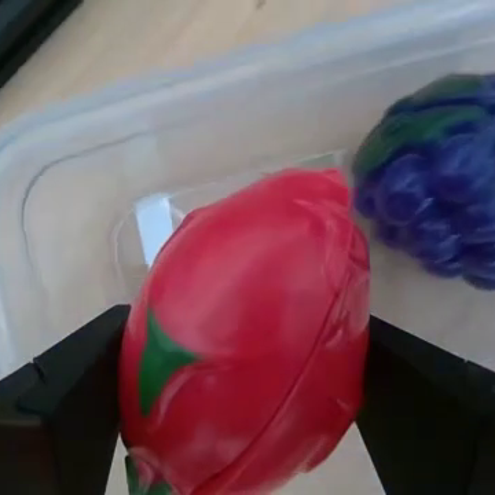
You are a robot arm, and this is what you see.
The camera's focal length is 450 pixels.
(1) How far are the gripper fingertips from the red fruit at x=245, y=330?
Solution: 37 millimetres
